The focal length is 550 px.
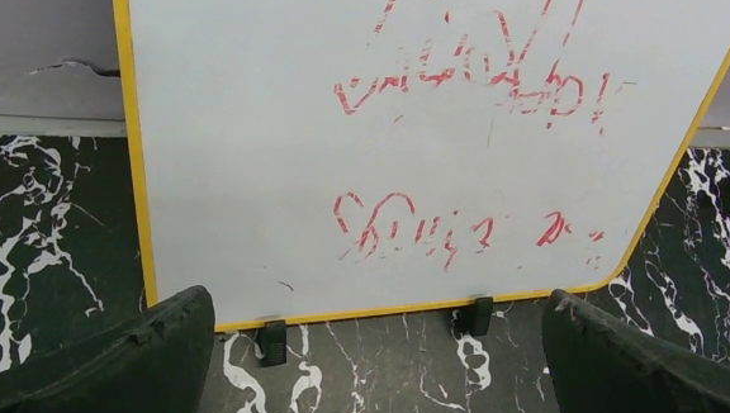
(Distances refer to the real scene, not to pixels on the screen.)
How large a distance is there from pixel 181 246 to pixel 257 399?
0.123m

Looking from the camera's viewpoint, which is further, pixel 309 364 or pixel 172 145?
pixel 309 364

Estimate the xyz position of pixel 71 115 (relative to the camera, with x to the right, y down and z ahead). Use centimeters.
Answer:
(-20.1, -6.2, 38.5)

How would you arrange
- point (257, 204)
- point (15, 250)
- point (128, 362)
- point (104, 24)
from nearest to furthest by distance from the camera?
point (128, 362)
point (257, 204)
point (104, 24)
point (15, 250)

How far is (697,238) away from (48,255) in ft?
1.789

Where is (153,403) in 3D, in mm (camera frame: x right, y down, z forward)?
(-43, 40, 110)

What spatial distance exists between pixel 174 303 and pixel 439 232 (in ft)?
0.785

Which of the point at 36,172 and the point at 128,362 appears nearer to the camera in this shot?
the point at 128,362

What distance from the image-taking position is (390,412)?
378 millimetres

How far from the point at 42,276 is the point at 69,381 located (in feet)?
1.009

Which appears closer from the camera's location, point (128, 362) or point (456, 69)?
point (128, 362)

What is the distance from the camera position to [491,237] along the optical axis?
1.194 ft

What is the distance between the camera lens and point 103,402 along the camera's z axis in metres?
0.091

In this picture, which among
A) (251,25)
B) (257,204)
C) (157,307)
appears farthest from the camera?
(257,204)

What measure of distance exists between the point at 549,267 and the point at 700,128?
0.305 meters

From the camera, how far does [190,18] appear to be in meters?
0.239

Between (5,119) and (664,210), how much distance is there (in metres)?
0.547

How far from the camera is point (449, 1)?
265 mm

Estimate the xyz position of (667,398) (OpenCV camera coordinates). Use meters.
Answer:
(0.047, 0.030, 0.081)

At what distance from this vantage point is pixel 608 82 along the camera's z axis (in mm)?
318

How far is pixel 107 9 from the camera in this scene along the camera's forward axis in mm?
314

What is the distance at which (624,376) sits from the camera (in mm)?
96

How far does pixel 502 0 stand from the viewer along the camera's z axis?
10.71 inches
